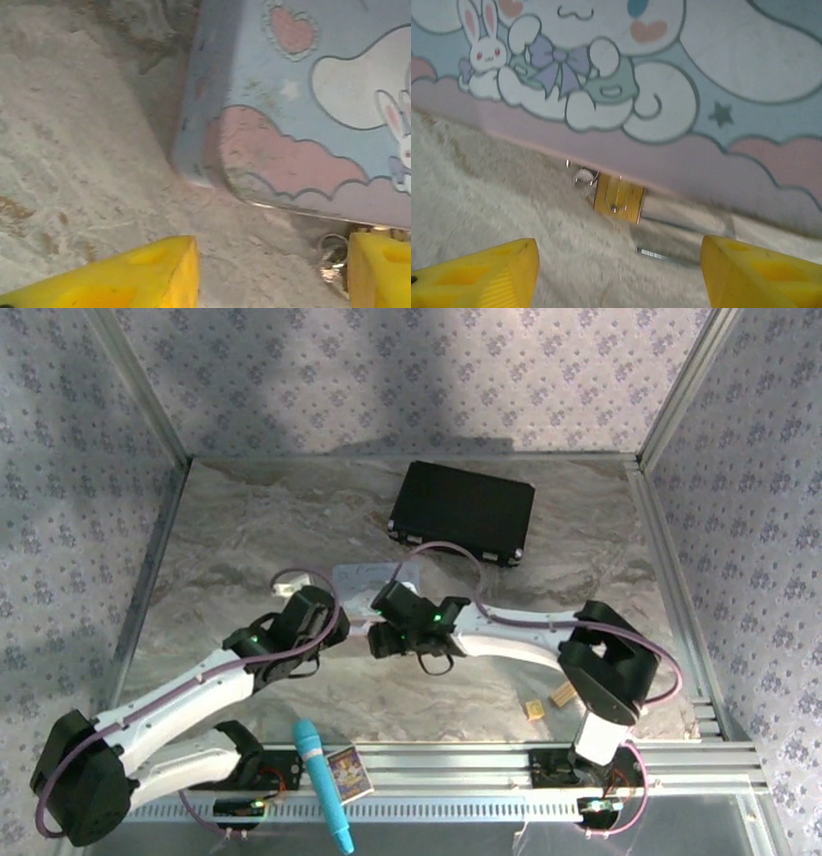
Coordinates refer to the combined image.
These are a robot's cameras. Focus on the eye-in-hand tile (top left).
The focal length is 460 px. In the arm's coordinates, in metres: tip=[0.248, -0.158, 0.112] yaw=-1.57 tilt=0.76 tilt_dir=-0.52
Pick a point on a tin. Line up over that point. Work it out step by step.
Tin: pixel (398, 42)
Spot straight below the gripper: (166, 221)
Error right in the picture ≈ 0.056 m
Error up in the picture ≈ 0.059 m
Picture right, in the arm's axes = (cos(yaw), sin(yaw)) = (cos(-1.57), sin(-1.57)) = (0.001, -1.000)
Picture up, in the arm's axes = (-sin(yaw), cos(yaw)) = (1.000, 0.001)
Move = error right × picture right + error up × picture up = 0.056 × (0.001, -1.000) + 0.059 × (1.000, 0.001) = (0.059, -0.056) m
Target = tip + move = (0.248, -0.158) + (0.059, -0.056) = (0.307, -0.214) m
Distance to move = √(0.059² + (-0.056)²) = 0.081 m
Lined up before moving (within 0.02 m)? 0.081 ≥ 0.02, so no
